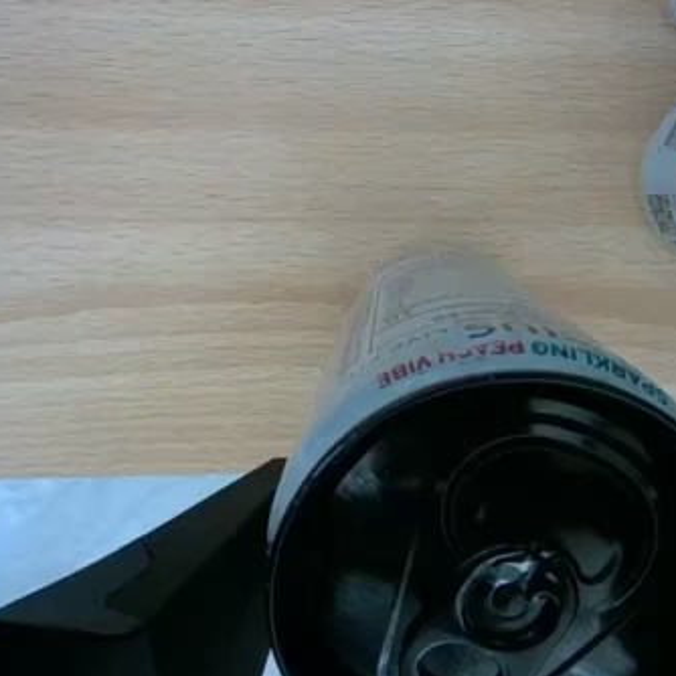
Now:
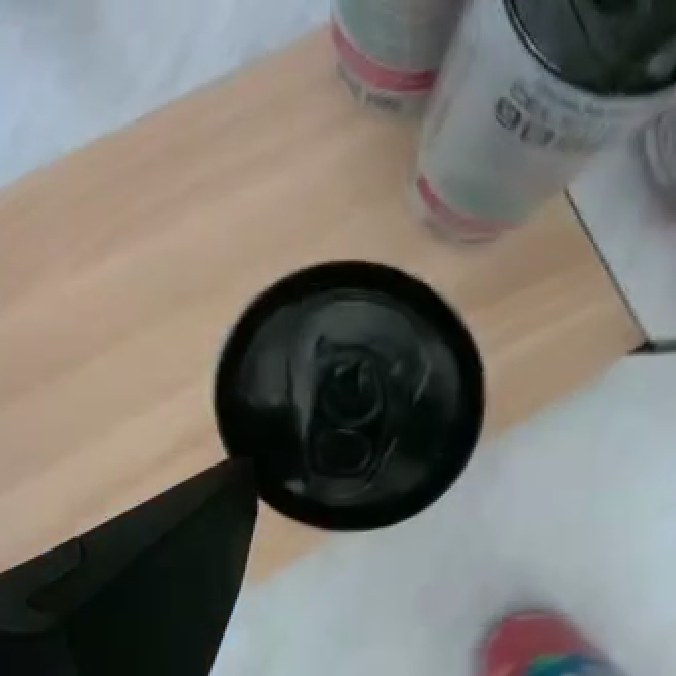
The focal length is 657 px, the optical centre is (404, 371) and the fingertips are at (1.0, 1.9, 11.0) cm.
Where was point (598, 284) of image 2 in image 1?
out of view
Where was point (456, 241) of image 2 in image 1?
[671, 239]
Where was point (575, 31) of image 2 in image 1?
out of view
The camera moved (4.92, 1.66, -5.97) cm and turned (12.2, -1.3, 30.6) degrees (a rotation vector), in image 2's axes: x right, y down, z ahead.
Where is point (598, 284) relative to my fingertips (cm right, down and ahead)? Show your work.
Match in image 1: out of view, so can't triangulate
Depth by eye ≈ 30.1 cm
Right of the camera = (x - centre x) × depth / focal length = (598 - 404) × 30.1 / 657 = 8.9 cm
Down from the camera = (y - centre y) × depth / focal length = (284 - 371) × 30.1 / 657 = -4.0 cm
Offset = (right, down, depth) - fingertips = (8.9, -4.0, 30.1) - (1.0, 1.9, 11.0) = (7.9, -5.9, 19.1) cm
Is that point where the fingertips would close? no
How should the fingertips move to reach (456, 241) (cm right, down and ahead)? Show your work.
Match in image 1: (671, 239)
Lens distortion: small
Corrected for the turn = (671, 239) rotated by (-12.2, 1.3, -30.6) degrees = (611, 257)
Shift in x = 611 - 456 = 155 px
Pixels from centre = 611 - 404 = 207 px
Depth = (focal length × move right - pixels from centre × move ahead) / shift = (657 × 4.92 - 207 × (-5.97)) / 155 = (3232.44 - (-1235.79)) / 155 = 4468.23 / 155 = 28.8 cm
Right of the camera = (x - centre x) × depth / focal length = (456 - 404) × 28.8 / 657 = 2.3 cm
Down from the camera = (y - centre y) × depth / focal length = (241 - 371) × 28.8 / 657 = -5.7 cm
Offset = (right, down, depth) - fingertips = (2.3, -5.7, 28.8) - (1.0, 1.9, 11.0) = (1.3, -7.6, 17.8) cm
Is that point where the fingertips would close? no
